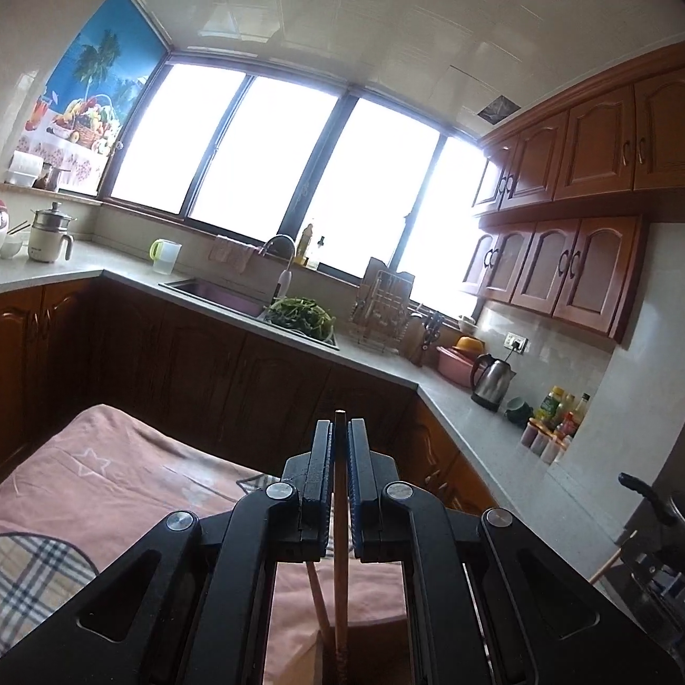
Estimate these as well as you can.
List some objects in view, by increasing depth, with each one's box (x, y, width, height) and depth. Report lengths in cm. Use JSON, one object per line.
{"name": "seasoning bottle", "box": [540, 437, 20, 28], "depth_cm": 88.0}
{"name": "seasoning bottle", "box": [531, 426, 18, 30], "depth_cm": 93.8}
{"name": "seasoning bottle", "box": [521, 418, 18, 30], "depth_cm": 99.3}
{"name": "seasoning bottle", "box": [534, 386, 30, 40], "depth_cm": 110.8}
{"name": "silver electric kettle", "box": [470, 354, 46, 58], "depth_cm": 134.7}
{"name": "plastic measuring cup", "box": [149, 239, 33, 36], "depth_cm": 138.7}
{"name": "green leafy vegetable", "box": [266, 298, 69, 43], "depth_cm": 143.2}
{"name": "pink plastic basin", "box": [438, 347, 35, 41], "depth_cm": 158.5}
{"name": "yellow bowl", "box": [454, 336, 31, 21], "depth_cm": 165.0}
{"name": "seasoning bottle", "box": [294, 223, 19, 43], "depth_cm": 167.3}

